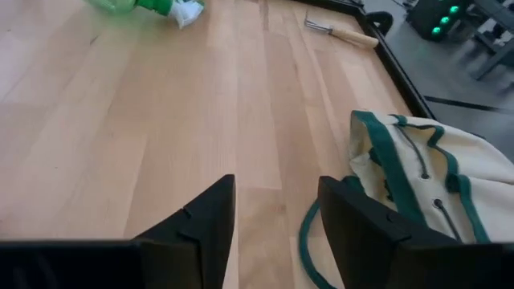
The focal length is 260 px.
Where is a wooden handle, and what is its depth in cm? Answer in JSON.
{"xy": [345, 34], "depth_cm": 52.4}
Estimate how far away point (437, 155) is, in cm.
23.9
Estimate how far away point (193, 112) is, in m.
0.31
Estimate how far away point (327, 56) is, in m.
0.47
